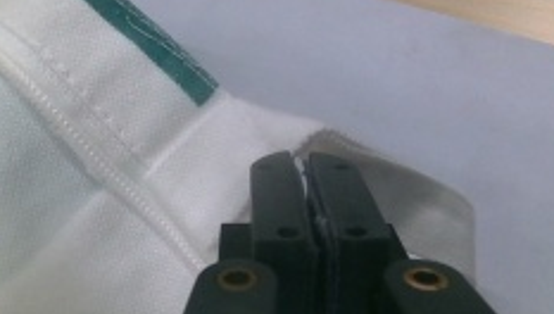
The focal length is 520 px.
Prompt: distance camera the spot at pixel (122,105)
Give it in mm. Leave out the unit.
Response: 130

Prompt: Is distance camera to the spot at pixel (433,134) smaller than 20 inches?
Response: yes

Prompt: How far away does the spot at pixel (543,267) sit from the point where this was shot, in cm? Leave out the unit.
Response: 19.5

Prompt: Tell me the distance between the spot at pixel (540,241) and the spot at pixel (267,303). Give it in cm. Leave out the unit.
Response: 17.1

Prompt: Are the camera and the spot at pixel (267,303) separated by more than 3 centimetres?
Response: yes

